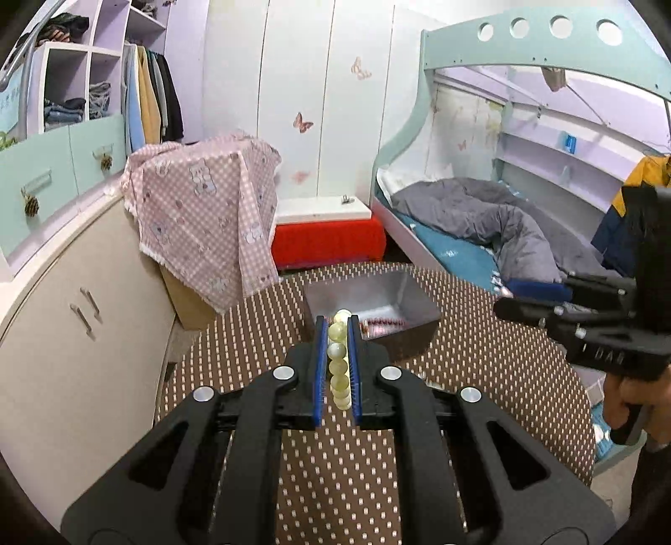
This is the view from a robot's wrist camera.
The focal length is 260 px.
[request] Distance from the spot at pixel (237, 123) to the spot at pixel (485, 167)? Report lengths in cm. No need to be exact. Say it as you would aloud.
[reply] one hundred ninety centimetres
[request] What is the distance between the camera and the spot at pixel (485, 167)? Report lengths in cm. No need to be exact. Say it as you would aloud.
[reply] one hundred eighty-two centimetres
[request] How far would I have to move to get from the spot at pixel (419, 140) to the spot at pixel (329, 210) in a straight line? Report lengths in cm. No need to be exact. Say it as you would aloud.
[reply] eighty-three centimetres
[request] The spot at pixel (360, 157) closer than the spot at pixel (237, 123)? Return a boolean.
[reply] false
